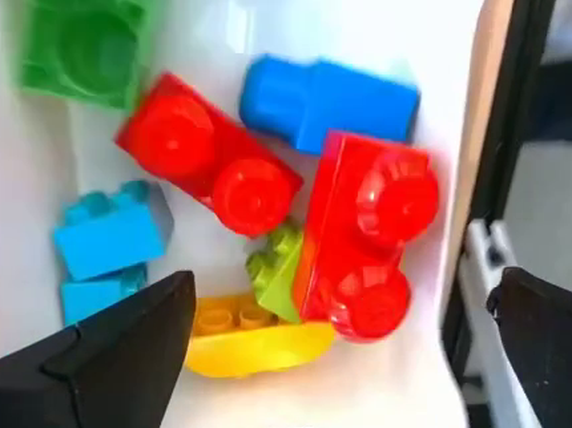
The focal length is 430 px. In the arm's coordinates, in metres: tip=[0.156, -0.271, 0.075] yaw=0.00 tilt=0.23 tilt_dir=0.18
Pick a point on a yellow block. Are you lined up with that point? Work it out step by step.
Yellow block: at (244, 342)
Going straight down, the gripper lands at: (316, 246)
Gap right in the image ≈ -0.022 m
Gap up in the image ≈ -0.044 m
Image right, in the arm's axes = (cos(yaw), sin(yaw)) = (cos(0.00), sin(0.00)) = (1.000, 0.000)
Image up, in the arm's axes = (-sin(yaw), cos(yaw)) = (0.000, 1.000)
Move = gap right · image right + gap up · image up = -0.022 · (1.000, 0.000) + (-0.044) · (0.000, 1.000) = (-0.022, -0.044) m
New position = tip + move = (0.156, -0.271) + (-0.022, -0.044) = (0.134, -0.315) m
Distance to move = √((-0.022)² + (-0.044)²) = 0.049 m
Lined up (within 0.02 m)? 0.049 ≥ 0.02, so no
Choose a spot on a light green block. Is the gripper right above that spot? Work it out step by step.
Light green block: at (270, 265)
Going straight down, the gripper lands at: (316, 246)
Gap right in the image ≈ -0.010 m
Gap up in the image ≈ -0.018 m
Image right, in the arm's axes = (cos(yaw), sin(yaw)) = (cos(0.00), sin(0.00)) = (1.000, 0.000)
Image up, in the arm's axes = (-sin(yaw), cos(yaw)) = (0.000, 1.000)
Move = gap right · image right + gap up · image up = -0.010 · (1.000, 0.000) + (-0.018) · (0.000, 1.000) = (-0.010, -0.018) m
New position = tip + move = (0.156, -0.271) + (-0.010, -0.018) = (0.146, -0.289) m
Distance to move = √((-0.010)² + (-0.018)²) = 0.021 m
Lined up (within 0.02 m)? 0.021 ≥ 0.02, so no
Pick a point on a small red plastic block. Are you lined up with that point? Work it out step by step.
Small red plastic block: at (185, 141)
Going straight down, the gripper lands at: (316, 246)
Gap right in the image ≈ -0.037 m
Gap up in the image ≈ 0.032 m
Image right, in the arm's axes = (cos(yaw), sin(yaw)) = (cos(0.00), sin(0.00)) = (1.000, 0.000)
Image up, in the arm's axes = (-sin(yaw), cos(yaw)) = (0.000, 1.000)
Move = gap right · image right + gap up · image up = -0.037 · (1.000, 0.000) + 0.032 · (0.000, 1.000) = (-0.037, 0.032) m
New position = tip + move = (0.156, -0.271) + (-0.037, 0.032) = (0.119, -0.239) m
Distance to move = √((-0.037)² + 0.032²) = 0.049 m
Lined up (within 0.02 m)? 0.049 ≥ 0.02, so no
